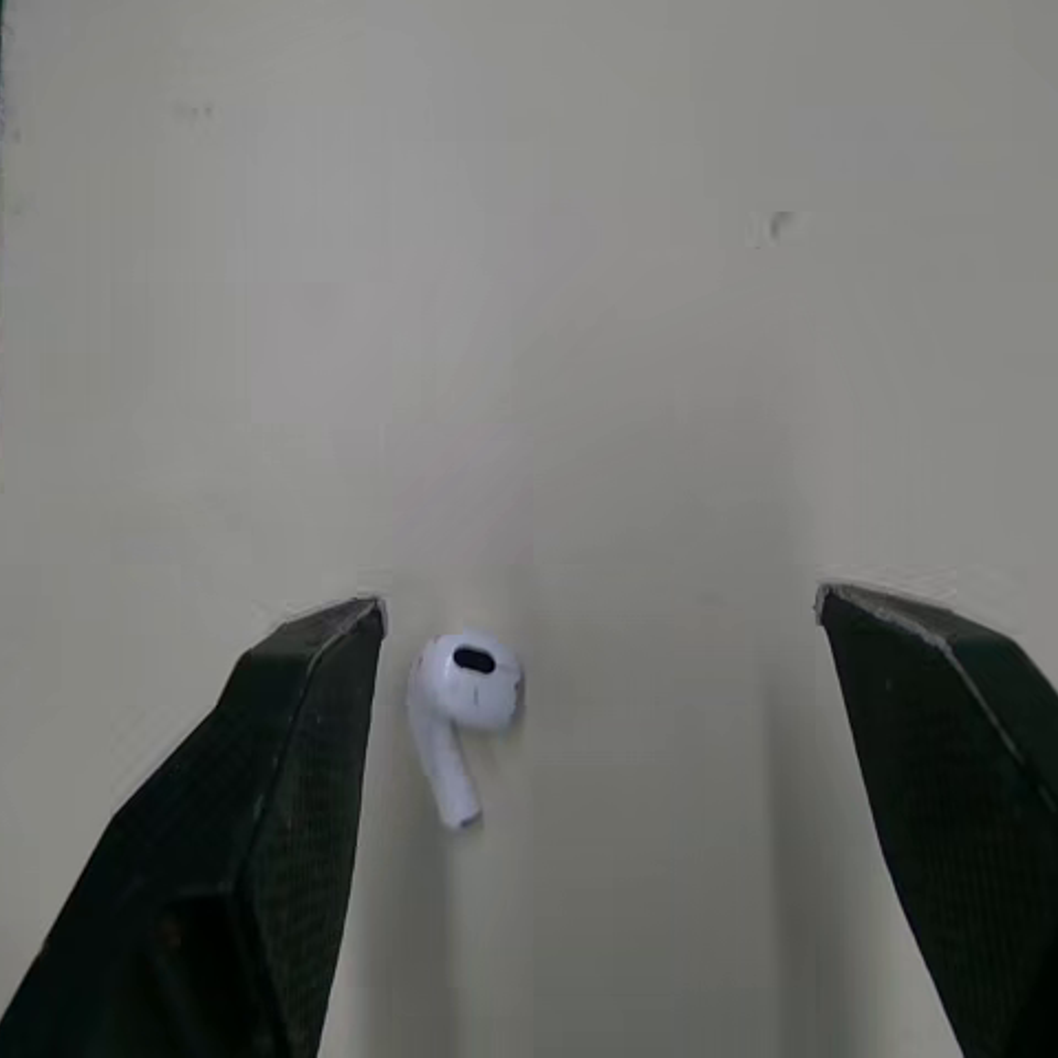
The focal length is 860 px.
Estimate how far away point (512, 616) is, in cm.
13.9
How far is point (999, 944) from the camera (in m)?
0.07
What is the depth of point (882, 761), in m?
0.09
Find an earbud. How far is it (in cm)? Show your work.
Location: (461, 702)
Edge pixels: (465, 633), (465, 827)
Span in pixels = 827 − 633 = 194 px
Physical span ≈ 3.0 cm
Distance from the camera = focal length × physical span / span in pixels = 860 × 3.0 / 194 = 13.3 cm
